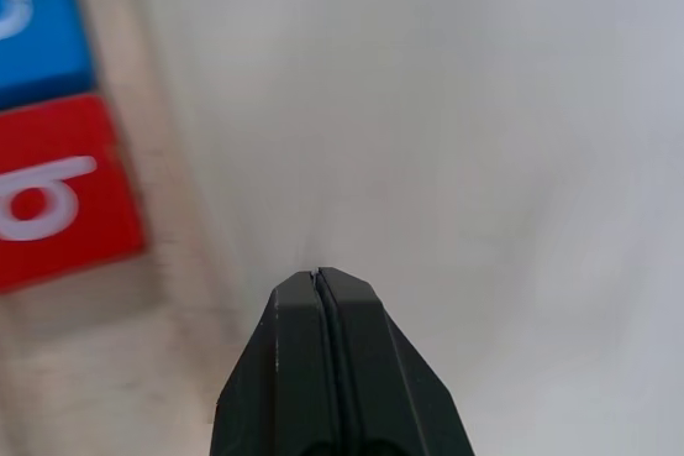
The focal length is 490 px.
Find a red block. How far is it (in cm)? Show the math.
Location: (40, 195)
Edges: (17, 111), (59, 273)
Apparent size = √((59 - 17)² + (273 - 111)²) = 167 px
Physical size ≈ 3.0 cm
Depth = focal length · physical size / apparent size = 490 · 3.0 / 167 = 8.8 cm
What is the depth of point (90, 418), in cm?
9.3
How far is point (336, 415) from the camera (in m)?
0.06
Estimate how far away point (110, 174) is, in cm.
8.9
